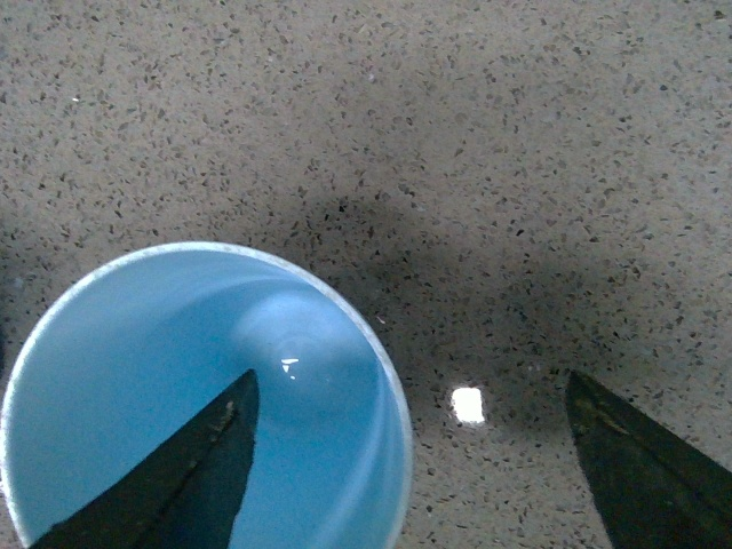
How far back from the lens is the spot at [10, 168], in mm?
170
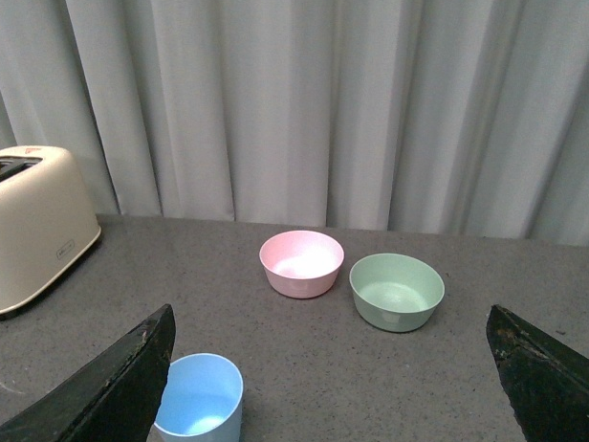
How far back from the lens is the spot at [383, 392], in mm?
393
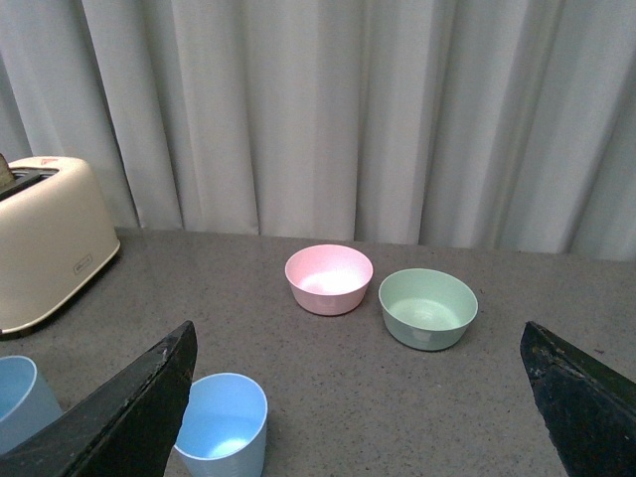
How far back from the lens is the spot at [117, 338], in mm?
492
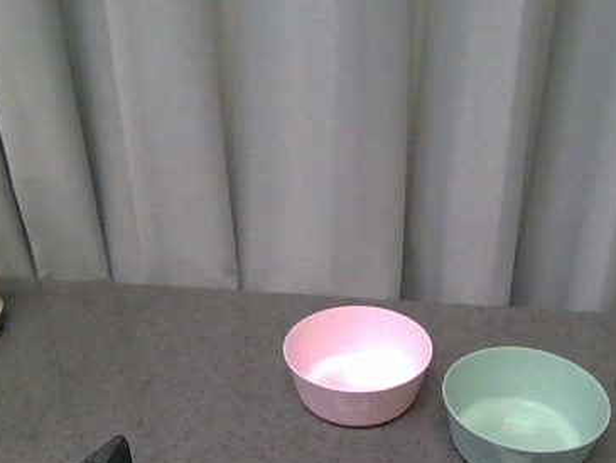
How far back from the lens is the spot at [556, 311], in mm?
659
